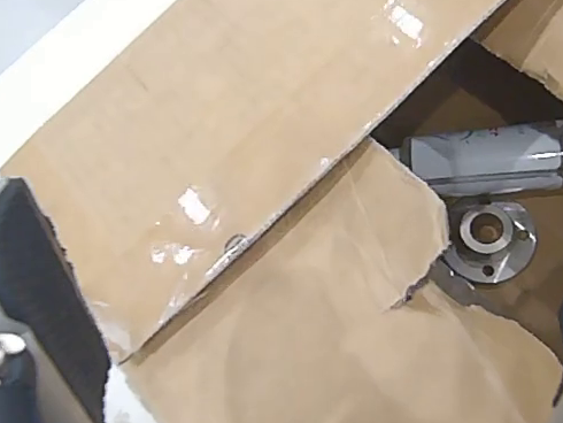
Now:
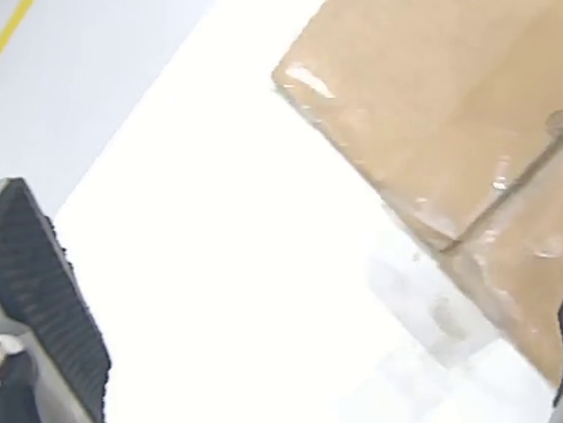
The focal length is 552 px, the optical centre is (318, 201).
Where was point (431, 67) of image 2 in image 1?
[142, 182]
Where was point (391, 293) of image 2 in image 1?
hidden
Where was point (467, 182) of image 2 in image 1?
[155, 296]
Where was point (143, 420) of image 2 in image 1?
out of view
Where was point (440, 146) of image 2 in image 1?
[138, 259]
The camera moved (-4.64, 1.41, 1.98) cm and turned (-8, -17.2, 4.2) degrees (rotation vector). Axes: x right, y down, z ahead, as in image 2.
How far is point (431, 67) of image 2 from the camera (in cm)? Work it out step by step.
Same point in image 1: (142, 182)
Lens distortion: small
Without the rotation = (142, 182) rotated by (8, 17.2, -4.2) degrees = (309, 113)
Parallax in x = 309 − 431 = -122 px
Pixels from centre = 309 − 318 = -9 px
Depth = (focal length × move right − pixels from centre × move ahead) ÷ parallax = (552 × (-4.64) − (-9) × 1.98) ÷ (-122) = (-2561.28 − (-17.82)) ÷ (-122) = -2543.46 ÷ (-122) = 20.8 cm
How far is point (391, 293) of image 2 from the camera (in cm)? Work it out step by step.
Same point in image 1: hidden, so can't triangulate
Depth by eye ≈ 37.2 cm
